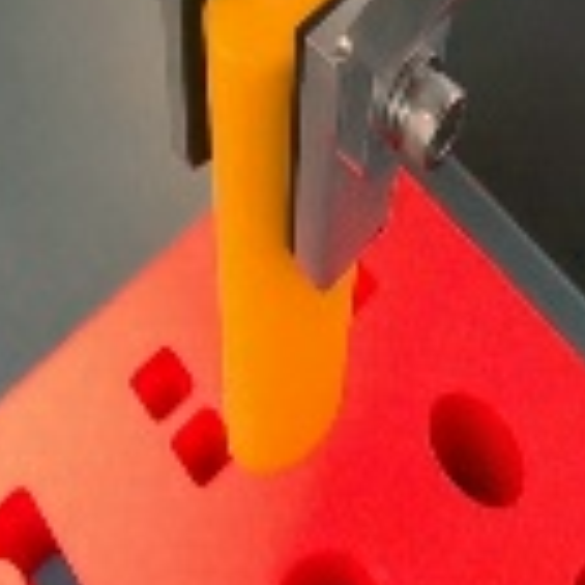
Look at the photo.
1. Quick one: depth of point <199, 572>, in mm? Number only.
263
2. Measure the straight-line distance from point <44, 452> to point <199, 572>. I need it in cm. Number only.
6.5
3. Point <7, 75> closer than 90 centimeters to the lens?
Yes
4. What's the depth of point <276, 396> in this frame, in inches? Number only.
7.4
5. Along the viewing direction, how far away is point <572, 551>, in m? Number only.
0.268
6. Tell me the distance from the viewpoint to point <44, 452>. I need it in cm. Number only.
28.0
